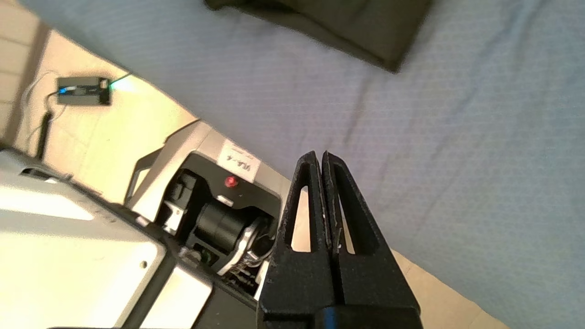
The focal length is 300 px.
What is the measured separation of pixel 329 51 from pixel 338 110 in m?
0.06

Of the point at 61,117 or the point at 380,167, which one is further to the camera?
the point at 61,117

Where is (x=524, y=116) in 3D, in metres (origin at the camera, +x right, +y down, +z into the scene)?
(0.172, -0.036, 0.217)

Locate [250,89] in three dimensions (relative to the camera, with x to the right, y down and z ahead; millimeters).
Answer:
(-45, -80, 309)

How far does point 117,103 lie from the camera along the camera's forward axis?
1.20 meters

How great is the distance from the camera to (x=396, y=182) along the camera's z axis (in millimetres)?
257

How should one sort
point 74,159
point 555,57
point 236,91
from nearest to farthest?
point 555,57 < point 236,91 < point 74,159

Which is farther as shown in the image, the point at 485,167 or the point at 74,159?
the point at 74,159

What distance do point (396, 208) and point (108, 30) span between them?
39.6 cm

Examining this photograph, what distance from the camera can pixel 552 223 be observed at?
0.21 m

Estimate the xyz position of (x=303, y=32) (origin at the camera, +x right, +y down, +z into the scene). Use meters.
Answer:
(0.009, -0.123, 0.273)

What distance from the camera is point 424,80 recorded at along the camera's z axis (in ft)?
0.79

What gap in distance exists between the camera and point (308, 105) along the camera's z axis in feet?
0.94

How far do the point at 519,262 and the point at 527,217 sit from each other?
1.44 inches

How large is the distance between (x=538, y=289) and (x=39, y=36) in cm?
181.0

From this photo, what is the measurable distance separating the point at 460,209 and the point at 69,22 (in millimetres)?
509

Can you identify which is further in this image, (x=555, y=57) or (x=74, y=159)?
(x=74, y=159)

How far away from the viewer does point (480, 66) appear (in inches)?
8.87

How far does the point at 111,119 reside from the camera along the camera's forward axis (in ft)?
3.95

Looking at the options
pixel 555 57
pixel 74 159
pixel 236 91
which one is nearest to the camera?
pixel 555 57

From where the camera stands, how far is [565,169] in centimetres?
20.9

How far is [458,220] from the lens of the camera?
239mm

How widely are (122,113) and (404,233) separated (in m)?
1.26
